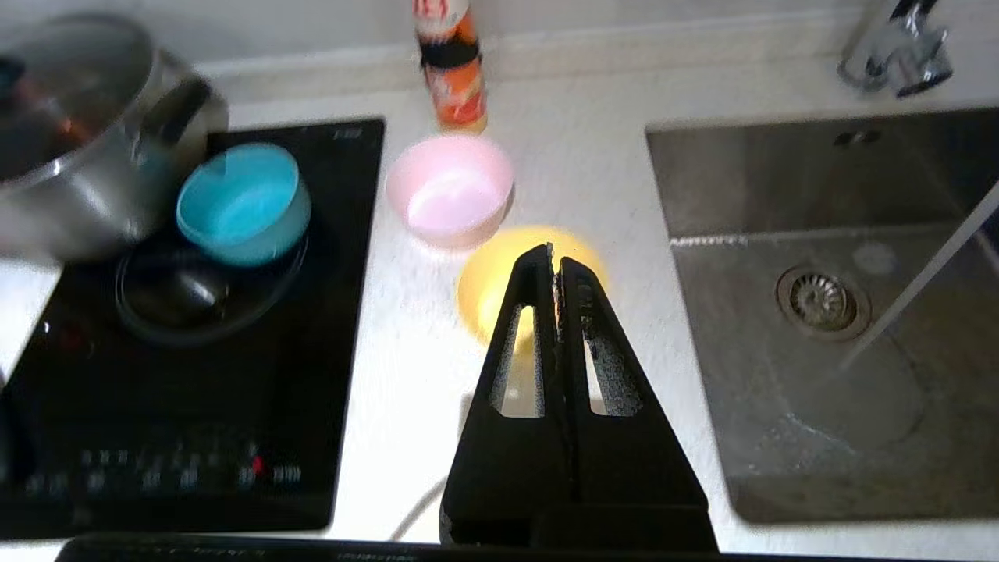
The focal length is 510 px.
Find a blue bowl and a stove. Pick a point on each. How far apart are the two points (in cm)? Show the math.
Blue bowl: pixel (242, 204), depth ≈ 50.5 cm
Stove: pixel (195, 375), depth ≈ 42.7 cm
Offset in the image plane ≈ 15.8 cm
Depth offset = 50.5 - 42.7 = 7.8 cm
Total distance = √(offset in the image plane² + depth offset²) = √(15.8² + 7.8²) = 17.6 cm
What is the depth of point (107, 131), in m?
0.424
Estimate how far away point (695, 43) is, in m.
0.563
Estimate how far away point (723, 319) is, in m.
0.652
